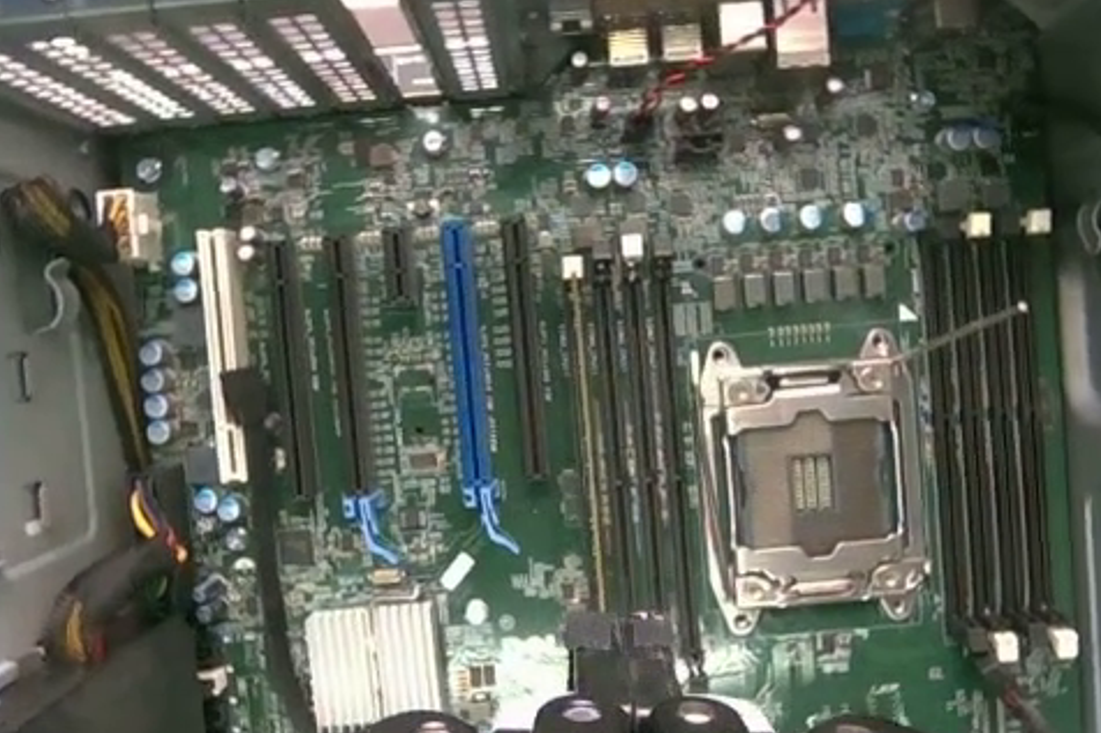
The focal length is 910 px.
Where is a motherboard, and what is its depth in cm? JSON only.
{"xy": [702, 357], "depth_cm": 31.9}
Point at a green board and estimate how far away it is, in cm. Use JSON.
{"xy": [861, 137], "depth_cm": 31.7}
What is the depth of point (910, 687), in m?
0.323
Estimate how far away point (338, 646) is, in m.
0.315
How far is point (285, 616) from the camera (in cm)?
32.3
